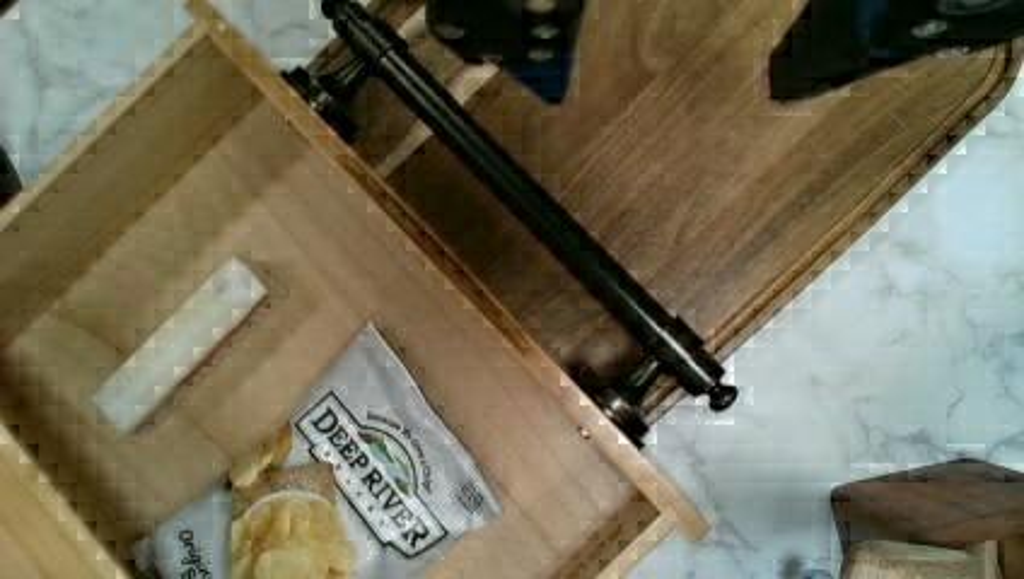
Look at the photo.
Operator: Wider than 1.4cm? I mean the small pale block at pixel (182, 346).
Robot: Yes.
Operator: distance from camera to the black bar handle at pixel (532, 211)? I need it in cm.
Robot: 38.4cm.
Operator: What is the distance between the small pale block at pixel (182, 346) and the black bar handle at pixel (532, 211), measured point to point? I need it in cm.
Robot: 21.3cm.
